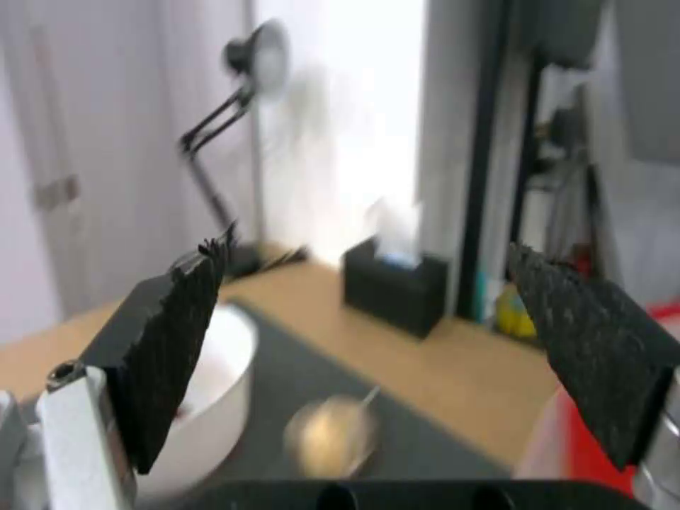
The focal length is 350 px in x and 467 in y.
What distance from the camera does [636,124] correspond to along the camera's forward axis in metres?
1.46

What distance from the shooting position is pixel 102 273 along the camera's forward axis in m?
1.06

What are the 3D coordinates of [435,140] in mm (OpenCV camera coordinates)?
(213, -199, 780)

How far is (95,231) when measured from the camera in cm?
102.9

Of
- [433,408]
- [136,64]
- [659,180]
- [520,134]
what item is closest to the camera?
[433,408]

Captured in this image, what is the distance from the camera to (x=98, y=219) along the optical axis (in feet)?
3.39

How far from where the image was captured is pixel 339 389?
579 mm

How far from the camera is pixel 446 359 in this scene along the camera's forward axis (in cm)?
64.3

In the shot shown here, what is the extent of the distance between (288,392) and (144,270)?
2.776ft

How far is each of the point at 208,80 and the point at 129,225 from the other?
1.437 feet

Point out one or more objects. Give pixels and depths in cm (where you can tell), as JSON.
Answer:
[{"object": "knotted bag", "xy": [329, 435], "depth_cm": 42.9}, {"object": "bowl", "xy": [212, 396]}]

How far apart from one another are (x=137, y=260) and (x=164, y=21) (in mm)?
602

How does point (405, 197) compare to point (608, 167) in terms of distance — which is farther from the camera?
point (608, 167)

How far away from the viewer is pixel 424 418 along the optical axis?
0.53 meters

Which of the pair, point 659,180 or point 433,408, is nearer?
point 433,408

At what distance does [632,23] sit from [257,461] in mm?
1717

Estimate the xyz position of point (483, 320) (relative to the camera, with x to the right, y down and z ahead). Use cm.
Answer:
(42.5, 14.2, 102.9)

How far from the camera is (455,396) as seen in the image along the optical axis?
1.857ft
